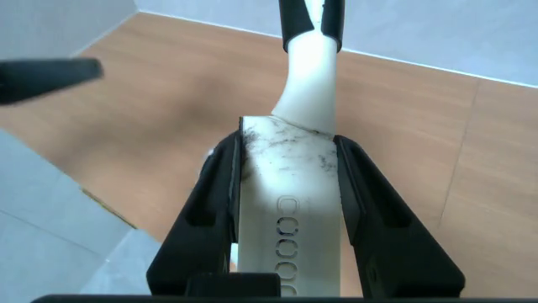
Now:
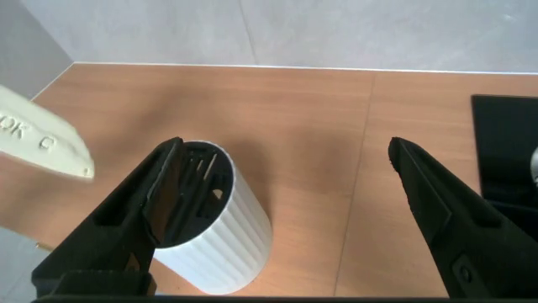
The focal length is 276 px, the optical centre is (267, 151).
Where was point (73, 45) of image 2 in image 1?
out of view
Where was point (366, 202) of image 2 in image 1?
[456, 230]
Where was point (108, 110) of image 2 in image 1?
[168, 66]
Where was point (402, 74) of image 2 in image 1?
[514, 88]
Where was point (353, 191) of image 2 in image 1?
[440, 213]
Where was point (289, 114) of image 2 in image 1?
[370, 109]
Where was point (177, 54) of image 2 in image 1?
[250, 19]
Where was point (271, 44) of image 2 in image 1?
[361, 26]
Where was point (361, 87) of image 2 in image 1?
[459, 95]
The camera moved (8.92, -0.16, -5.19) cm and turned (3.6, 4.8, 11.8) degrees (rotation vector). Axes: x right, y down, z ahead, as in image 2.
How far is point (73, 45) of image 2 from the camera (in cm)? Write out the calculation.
Match in image 1: out of view, so can't triangulate
Depth by eye: about 96.4 cm
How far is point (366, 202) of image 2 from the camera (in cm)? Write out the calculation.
Match in image 1: (456, 230)
Lens distortion: small
Corrected for the turn = (456, 230) rotated by (-3.6, -4.8, -11.8) degrees = (440, 207)
Shift in x = 440 - 366 = 74 px
Pixels from centre = 440 - 267 = 173 px
Depth = (focal length * move right - pixels from centre * move ahead) / shift = (276 * 8.92 - 173 * (-5.19)) / 74 = (2461.92 - (-897.87)) / 74 = 3359.79 / 74 = 45.4 cm
